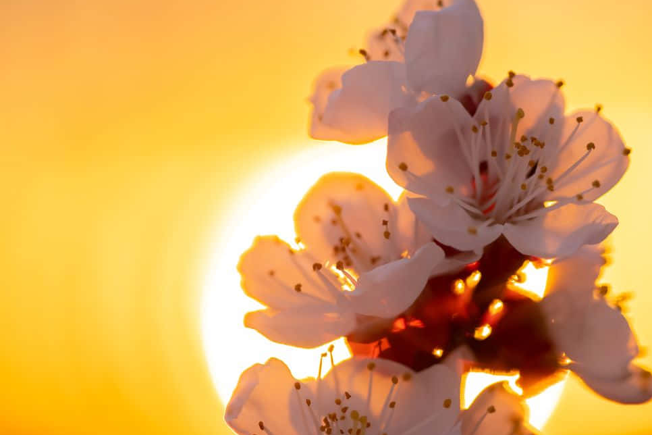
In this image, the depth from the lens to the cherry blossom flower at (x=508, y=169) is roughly 0.15 metres.
